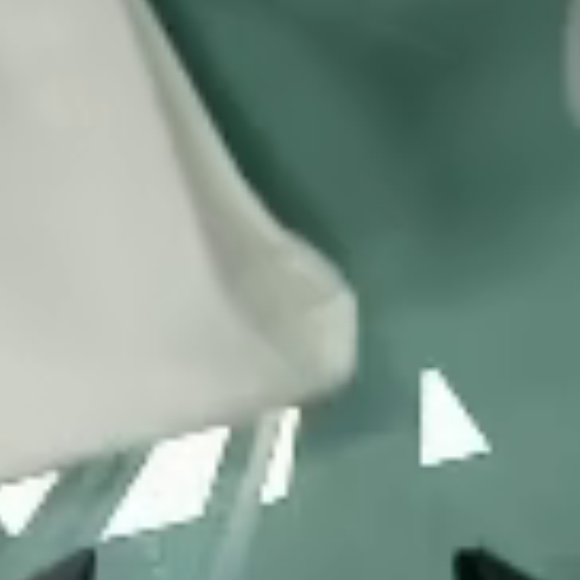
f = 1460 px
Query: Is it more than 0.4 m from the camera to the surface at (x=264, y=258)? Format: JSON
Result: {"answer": false}
